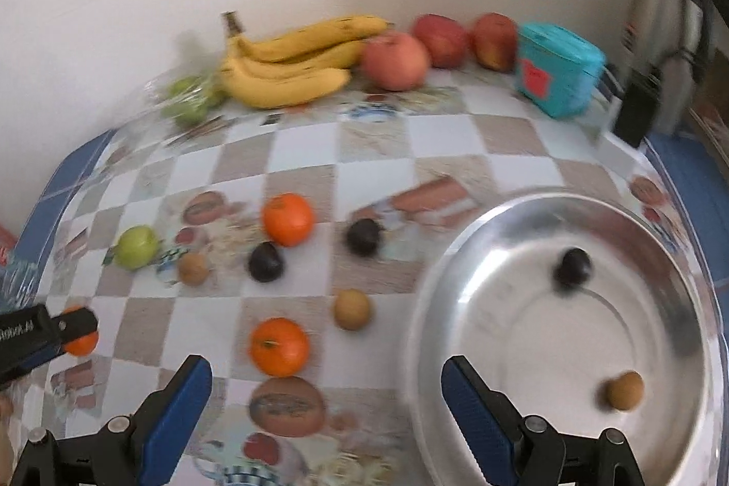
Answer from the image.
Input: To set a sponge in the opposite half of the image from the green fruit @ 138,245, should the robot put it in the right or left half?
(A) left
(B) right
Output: B
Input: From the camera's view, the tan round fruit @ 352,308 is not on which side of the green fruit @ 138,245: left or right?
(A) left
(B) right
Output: A
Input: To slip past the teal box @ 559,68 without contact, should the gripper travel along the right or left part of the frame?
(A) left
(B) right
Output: A
